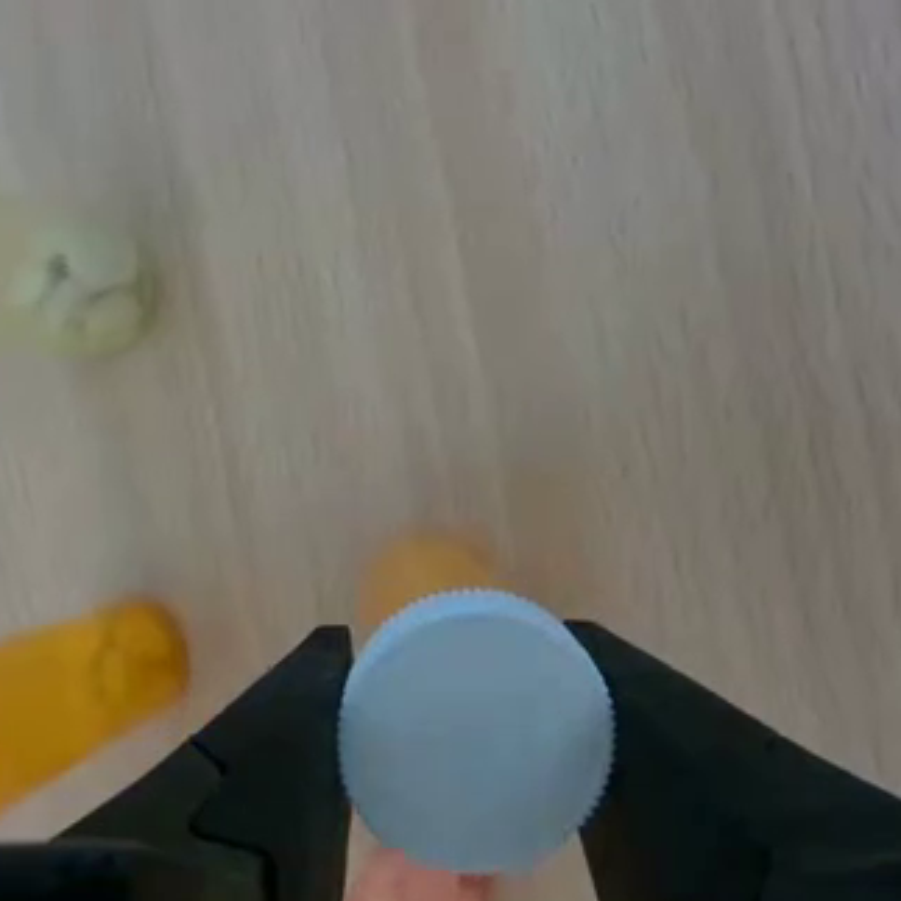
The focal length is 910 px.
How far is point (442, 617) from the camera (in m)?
0.084
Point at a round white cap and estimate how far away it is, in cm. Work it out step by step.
Location: (475, 743)
Edge pixels: (475, 592), (475, 871)
Size in pixels = 871 − 592 = 279 px
Real size ≈ 2.6 cm
Distance = focal length × real size / size in pixels = 910 × 2.6 / 279 = 8.5 cm
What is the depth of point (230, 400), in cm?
15.4
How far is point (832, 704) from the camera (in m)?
0.130
